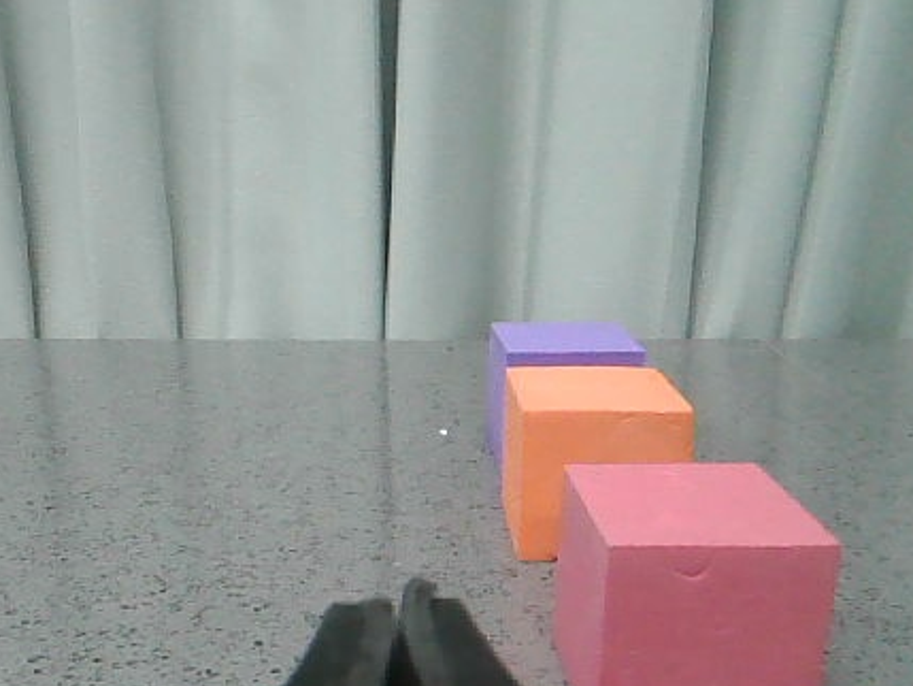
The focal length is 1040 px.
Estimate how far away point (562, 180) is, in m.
0.699
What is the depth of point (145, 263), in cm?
71.0
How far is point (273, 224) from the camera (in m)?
0.708
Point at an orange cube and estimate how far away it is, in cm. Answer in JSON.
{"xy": [596, 412], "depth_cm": 37.3}
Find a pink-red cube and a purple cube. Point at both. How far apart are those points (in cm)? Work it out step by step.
Pink-red cube: at (696, 572), depth ≈ 26.5 cm
Purple cube: at (516, 341), depth ≈ 47.1 cm
Offset across the image ≈ 7.8 cm
Depth offset = 47.1 - 26.5 = 20.6 cm
Distance = √(offset across the image² + depth offset²) = √(7.8² + 20.6²) = 22.0 cm
